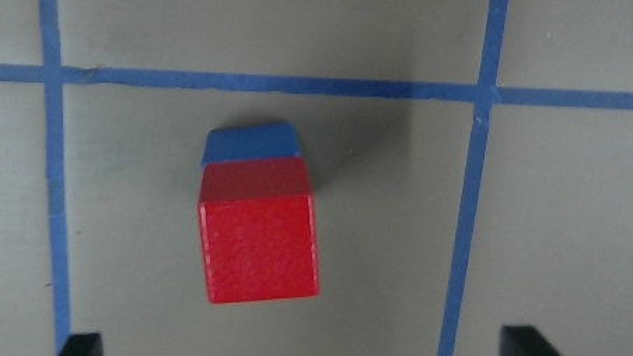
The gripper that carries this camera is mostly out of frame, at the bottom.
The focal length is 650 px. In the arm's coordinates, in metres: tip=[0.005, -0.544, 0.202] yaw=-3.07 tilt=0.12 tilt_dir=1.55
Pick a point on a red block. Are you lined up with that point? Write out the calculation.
Red block: at (261, 247)
Where the gripper would land: (281, 187)
Error right in the picture ≈ -0.009 m
Error up in the picture ≈ -0.024 m
Picture right, in the arm's axes = (cos(yaw), sin(yaw)) = (cos(-3.07), sin(-3.07)) = (-0.997, -0.072)
Picture up, in the arm's axes = (-sin(yaw), cos(yaw)) = (0.072, -0.997)
Move = error right × picture right + error up × picture up = -0.009 × (-0.997, -0.072) + (-0.024) × (0.072, -0.997) = (0.007, 0.025) m
Goal = tip + move = (0.005, -0.544) + (0.007, 0.025) = (0.012, -0.519) m
Distance to move = √(0.007² + 0.025²) = 0.026 m
Lined up (within 0.02 m)? 0.026 ≥ 0.02, so no
